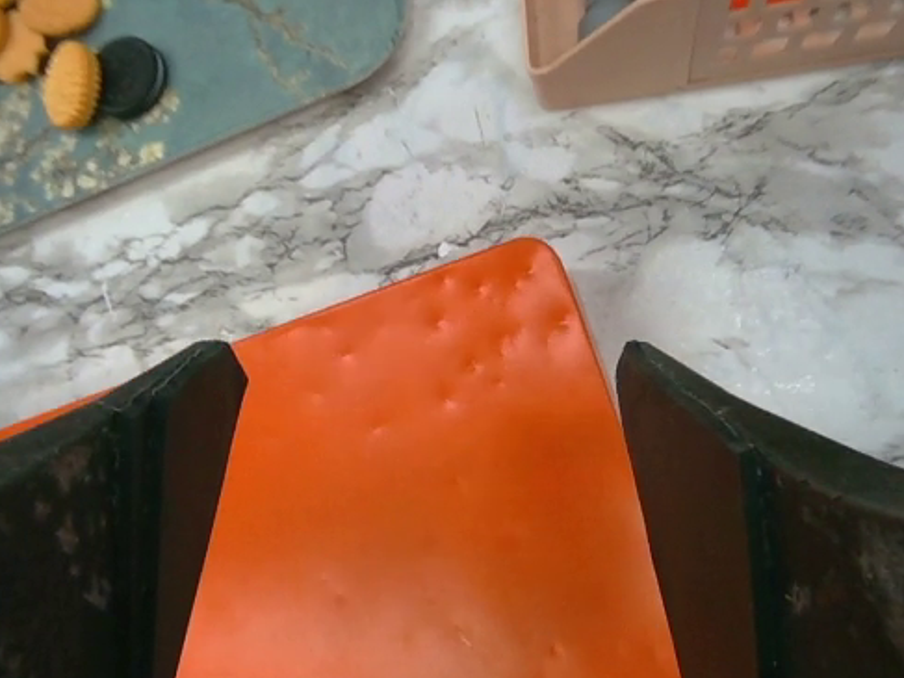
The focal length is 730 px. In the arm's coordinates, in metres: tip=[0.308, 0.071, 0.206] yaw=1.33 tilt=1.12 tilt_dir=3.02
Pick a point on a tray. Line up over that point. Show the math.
Tray: pixel (284, 10)
Where the gripper would land: (523, 395)
Gap right in the picture ≈ -0.132 m
Gap up in the picture ≈ 0.216 m
Picture right, in the arm's axes = (cos(yaw), sin(yaw)) = (cos(1.33), sin(1.33)) = (0.238, 0.971)
Picture up, in the arm's axes = (-sin(yaw), cos(yaw)) = (-0.971, 0.238)
Move = gap right × picture right + gap up × picture up = -0.132 × (0.238, 0.971) + 0.216 × (-0.971, 0.238) = (-0.241, -0.077) m
New position = tip + move = (0.308, 0.071) + (-0.241, -0.077) = (0.067, -0.006) m
Length of the move = √((-0.241)² + (-0.077)²) = 0.253 m
Already lined up (within 0.02 m)? 0.253 ≥ 0.02, so no
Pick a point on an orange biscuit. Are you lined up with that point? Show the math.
Orange biscuit: pixel (75, 69)
Where the gripper would land: (523, 395)
Gap right in the picture ≈ -0.244 m
Gap up in the picture ≈ 0.184 m
Picture right, in the arm's axes = (cos(yaw), sin(yaw)) = (cos(1.33), sin(1.33)) = (0.238, 0.971)
Picture up, in the arm's axes = (-sin(yaw), cos(yaw)) = (-0.971, 0.238)
Move = gap right × picture right + gap up × picture up = -0.244 × (0.238, 0.971) + 0.184 × (-0.971, 0.238) = (-0.237, -0.193) m
New position = tip + move = (0.308, 0.071) + (-0.237, -0.193) = (0.071, -0.122) m
Length of the move = √((-0.237)² + (-0.193)²) = 0.306 m
Lined up (within 0.02 m)? 0.306 ≥ 0.02, so no
